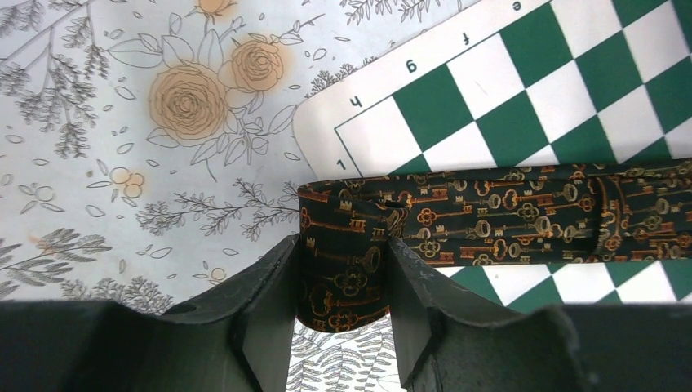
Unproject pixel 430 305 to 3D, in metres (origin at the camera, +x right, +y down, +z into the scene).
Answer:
(0.018, 0.023, 0.075)

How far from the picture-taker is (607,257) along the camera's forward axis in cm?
21.9

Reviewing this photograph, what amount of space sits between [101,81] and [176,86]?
0.036 m

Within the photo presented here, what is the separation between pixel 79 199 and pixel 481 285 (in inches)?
9.07

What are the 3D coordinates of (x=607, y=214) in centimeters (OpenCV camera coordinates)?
(15.2, 0.9, 20.4)

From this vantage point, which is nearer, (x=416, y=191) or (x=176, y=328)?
(x=176, y=328)

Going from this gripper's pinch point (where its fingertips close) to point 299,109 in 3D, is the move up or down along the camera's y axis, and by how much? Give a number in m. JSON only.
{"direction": "up", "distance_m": 0.067}

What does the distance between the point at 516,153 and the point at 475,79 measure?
0.051 meters

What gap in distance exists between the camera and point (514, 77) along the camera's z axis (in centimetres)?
20.6

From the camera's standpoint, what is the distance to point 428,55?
197 mm

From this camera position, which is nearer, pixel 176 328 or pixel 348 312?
pixel 176 328

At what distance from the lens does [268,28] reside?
7.23 inches

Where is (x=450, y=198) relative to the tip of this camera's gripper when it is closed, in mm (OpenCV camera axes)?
(60, -20, 48)

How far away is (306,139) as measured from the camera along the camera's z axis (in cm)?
19.2

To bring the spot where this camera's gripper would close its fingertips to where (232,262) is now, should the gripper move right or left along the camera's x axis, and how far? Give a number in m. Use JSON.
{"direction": "left", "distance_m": 0.062}

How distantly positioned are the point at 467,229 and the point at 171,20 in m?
0.193

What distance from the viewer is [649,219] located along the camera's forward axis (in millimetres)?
218

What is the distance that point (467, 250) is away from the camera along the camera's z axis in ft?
0.666

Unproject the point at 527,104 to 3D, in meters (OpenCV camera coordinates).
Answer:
(0.108, -0.057, 0.209)

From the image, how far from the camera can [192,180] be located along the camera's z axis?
186mm

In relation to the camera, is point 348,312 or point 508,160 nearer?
point 348,312

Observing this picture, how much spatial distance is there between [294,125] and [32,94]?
0.128m

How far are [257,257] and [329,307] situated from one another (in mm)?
78

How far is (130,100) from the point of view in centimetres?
17.7

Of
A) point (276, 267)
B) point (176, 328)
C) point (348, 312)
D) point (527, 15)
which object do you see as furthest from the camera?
point (527, 15)

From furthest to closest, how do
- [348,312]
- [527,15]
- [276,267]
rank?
[527,15], [348,312], [276,267]

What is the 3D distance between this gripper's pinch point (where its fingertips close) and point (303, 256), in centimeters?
2.1
